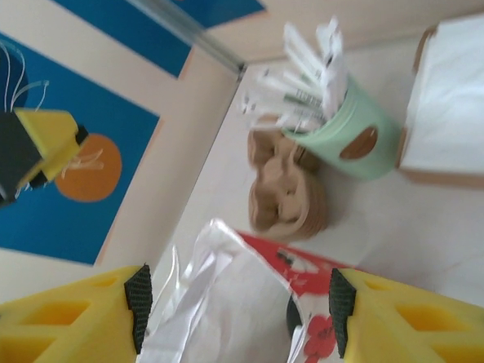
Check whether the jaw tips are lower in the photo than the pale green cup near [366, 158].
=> yes
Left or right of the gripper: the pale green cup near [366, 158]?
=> right
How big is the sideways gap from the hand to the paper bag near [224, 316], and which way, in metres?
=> left 0.016 m
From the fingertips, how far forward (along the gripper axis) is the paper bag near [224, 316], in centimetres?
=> 16.2 cm
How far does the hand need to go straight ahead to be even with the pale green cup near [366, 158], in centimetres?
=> 31.6 cm
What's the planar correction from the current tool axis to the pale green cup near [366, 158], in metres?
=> right 0.169 m, down 0.108 m
